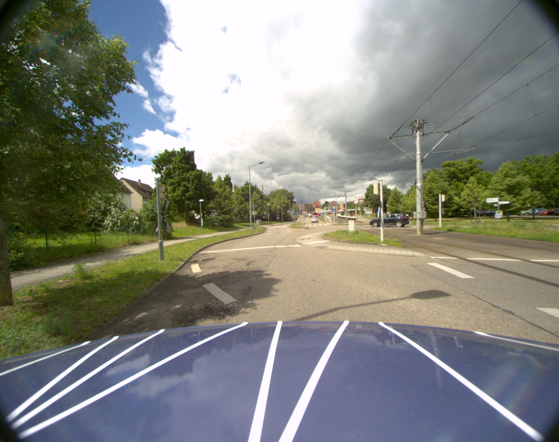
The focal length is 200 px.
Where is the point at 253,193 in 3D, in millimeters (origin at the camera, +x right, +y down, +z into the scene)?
(-7638, -8492, 55815)

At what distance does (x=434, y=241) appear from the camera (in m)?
10.9

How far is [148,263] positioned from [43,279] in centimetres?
251

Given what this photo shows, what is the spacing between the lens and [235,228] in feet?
113

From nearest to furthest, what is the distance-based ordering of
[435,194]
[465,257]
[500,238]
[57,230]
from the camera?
[465,257] < [57,230] < [500,238] < [435,194]

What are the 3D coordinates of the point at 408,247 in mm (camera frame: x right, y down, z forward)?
(5985, 1139, 9172)

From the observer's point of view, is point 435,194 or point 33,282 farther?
point 435,194

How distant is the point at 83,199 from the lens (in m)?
3.71

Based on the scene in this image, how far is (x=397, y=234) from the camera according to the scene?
14.7 metres

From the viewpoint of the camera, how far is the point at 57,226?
805cm

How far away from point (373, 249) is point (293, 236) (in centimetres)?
963

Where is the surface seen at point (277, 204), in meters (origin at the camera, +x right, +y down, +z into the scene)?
(-0.98, -5.70, 59.40)

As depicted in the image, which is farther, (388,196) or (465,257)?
(388,196)

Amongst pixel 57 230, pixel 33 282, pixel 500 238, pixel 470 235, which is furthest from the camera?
pixel 470 235

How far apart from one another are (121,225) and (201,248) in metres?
10.5

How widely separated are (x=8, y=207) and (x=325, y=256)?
8.34 metres

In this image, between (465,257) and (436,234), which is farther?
(436,234)

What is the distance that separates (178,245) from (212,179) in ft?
116

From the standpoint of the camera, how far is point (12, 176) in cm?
329

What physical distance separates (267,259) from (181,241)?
1054 centimetres

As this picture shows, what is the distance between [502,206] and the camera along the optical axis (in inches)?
1091

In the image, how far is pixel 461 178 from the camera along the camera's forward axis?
1671 inches

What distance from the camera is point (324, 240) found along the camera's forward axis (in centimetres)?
1316
